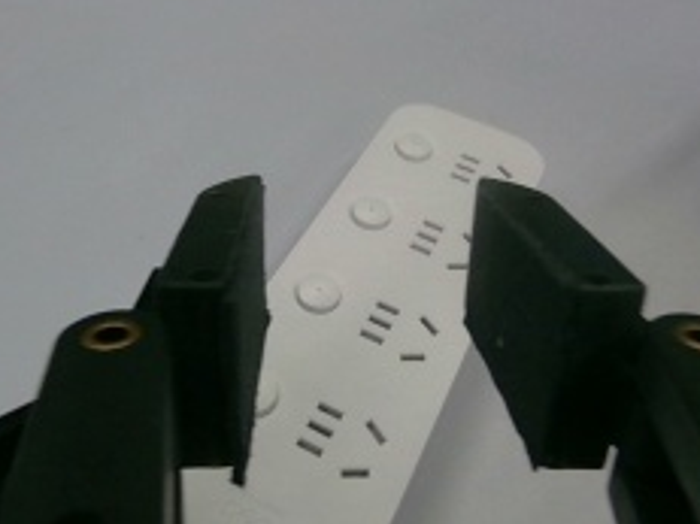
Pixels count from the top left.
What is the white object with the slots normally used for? It is used to plug in several electrical devices at once.
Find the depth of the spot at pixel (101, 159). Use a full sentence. Relative to the camera, the spot at pixel (101, 159) sits at a depth of 29.1 centimetres.
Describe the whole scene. A white power strip with a row of round buttons and several sets of outlet slots lies diagonally on a plain, pale grayish surface. Two dark gripper jaws reach in from the left and right sides, partly covering the strip from view.
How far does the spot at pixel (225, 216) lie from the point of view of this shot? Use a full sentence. Along the camera's viewing axis, the spot at pixel (225, 216) is 9.0 centimetres out.
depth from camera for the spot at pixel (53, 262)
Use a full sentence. Seen from the camera, the spot at pixel (53, 262) lies at a depth of 25.1 centimetres.
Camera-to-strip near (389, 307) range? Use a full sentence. From the viewpoint of this photo, the strip near (389, 307) is 21.7 centimetres away.
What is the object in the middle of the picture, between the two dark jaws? A white power strip
